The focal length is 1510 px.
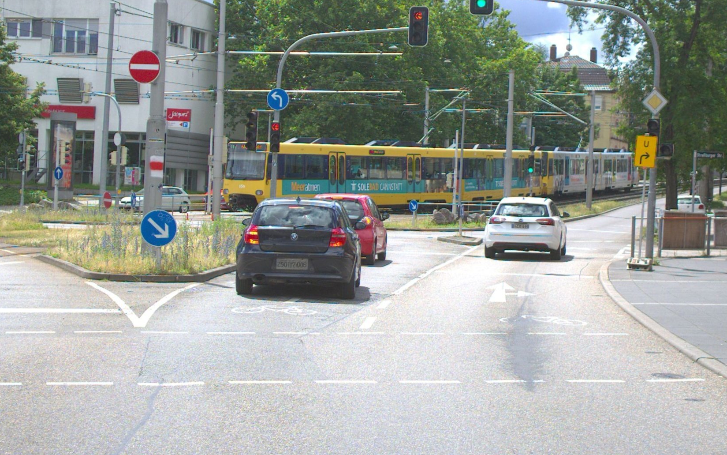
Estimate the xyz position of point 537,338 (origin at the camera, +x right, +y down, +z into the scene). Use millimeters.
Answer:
(1890, 1197, 16463)

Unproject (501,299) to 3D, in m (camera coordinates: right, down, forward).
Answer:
(2.01, 1.04, 22.16)

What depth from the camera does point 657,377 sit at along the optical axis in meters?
13.1

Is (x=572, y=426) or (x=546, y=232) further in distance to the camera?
(x=546, y=232)

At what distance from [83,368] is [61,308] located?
5.79m

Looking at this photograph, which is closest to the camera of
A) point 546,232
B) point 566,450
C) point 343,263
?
point 566,450

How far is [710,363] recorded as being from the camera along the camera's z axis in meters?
14.1

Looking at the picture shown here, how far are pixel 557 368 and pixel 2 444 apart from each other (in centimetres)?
600

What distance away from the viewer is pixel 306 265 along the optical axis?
20896 millimetres

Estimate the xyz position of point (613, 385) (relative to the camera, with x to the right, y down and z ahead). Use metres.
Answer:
(2.07, 1.29, 12.51)

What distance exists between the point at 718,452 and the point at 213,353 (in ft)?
19.1

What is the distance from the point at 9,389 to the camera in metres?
11.3

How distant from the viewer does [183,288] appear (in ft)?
71.9

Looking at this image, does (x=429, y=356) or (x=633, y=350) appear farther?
(x=633, y=350)

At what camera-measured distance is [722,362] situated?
46.2 ft

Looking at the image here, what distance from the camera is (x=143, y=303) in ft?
64.5

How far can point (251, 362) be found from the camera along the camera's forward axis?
13.3 metres

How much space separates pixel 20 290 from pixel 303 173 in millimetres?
49854

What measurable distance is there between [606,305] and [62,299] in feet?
25.3

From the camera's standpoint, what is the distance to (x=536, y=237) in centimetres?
3527

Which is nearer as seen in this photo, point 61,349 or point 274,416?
point 274,416

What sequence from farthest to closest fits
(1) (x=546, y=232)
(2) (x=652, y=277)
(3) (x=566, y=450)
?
(1) (x=546, y=232) > (2) (x=652, y=277) > (3) (x=566, y=450)

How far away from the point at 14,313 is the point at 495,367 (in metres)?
6.92
